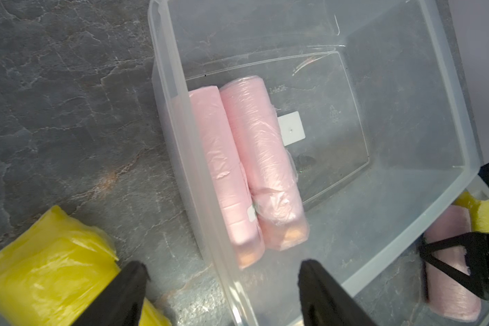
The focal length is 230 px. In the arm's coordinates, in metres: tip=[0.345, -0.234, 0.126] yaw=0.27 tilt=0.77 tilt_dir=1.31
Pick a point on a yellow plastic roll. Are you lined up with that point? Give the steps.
Yellow plastic roll: at (47, 276)
Where the gripper would land if lowered vertically: (160, 228)
Gap right in the image ≈ -0.068 m
Gap up in the image ≈ -0.010 m
Image right, in the arm's axes = (cos(yaw), sin(yaw)) = (cos(0.27), sin(0.27)) = (0.964, 0.267)
Image up, in the arm's axes = (-sin(yaw), cos(yaw)) = (-0.267, 0.964)
Move = gap right × image right + gap up × image up = -0.068 × (0.964, 0.267) + (-0.010) × (-0.267, 0.964) = (-0.063, -0.028) m
New position = tip + move = (0.345, -0.234) + (-0.063, -0.028) = (0.282, -0.262) m
Distance to move = √((-0.063)² + (-0.028)²) = 0.069 m
Lined up (within 0.02 m)? 0.069 ≥ 0.02, so no
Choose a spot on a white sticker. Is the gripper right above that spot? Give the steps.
White sticker: at (292, 133)
Where the gripper would land if lowered vertically: (160, 228)
Gap right in the image ≈ 0.143 m
Gap up in the image ≈ 0.086 m
Image right, in the arm's axes = (cos(yaw), sin(yaw)) = (cos(0.27), sin(0.27)) = (0.964, 0.267)
Image up, in the arm's axes = (-sin(yaw), cos(yaw)) = (-0.267, 0.964)
Move = gap right × image right + gap up × image up = 0.143 × (0.964, 0.267) + 0.086 × (-0.267, 0.964) = (0.115, 0.121) m
New position = tip + move = (0.345, -0.234) + (0.115, 0.121) = (0.460, -0.113) m
Distance to move = √(0.115² + 0.121²) = 0.167 m
Lined up (within 0.02 m)? 0.167 ≥ 0.02, so no
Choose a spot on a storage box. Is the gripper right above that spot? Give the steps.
Storage box: at (343, 43)
Where the gripper would land if lowered vertically: (160, 228)
Gap right in the image ≈ 0.230 m
Gap up in the image ≈ 0.206 m
Image right, in the arm's axes = (cos(yaw), sin(yaw)) = (cos(0.27), sin(0.27)) = (0.964, 0.267)
Image up, in the arm's axes = (-sin(yaw), cos(yaw)) = (-0.267, 0.964)
Move = gap right × image right + gap up × image up = 0.230 × (0.964, 0.267) + 0.206 × (-0.267, 0.964) = (0.167, 0.260) m
New position = tip + move = (0.345, -0.234) + (0.167, 0.260) = (0.512, 0.026) m
Distance to move = √(0.167² + 0.260²) = 0.309 m
Lined up (within 0.02 m)? 0.309 ≥ 0.02, so no
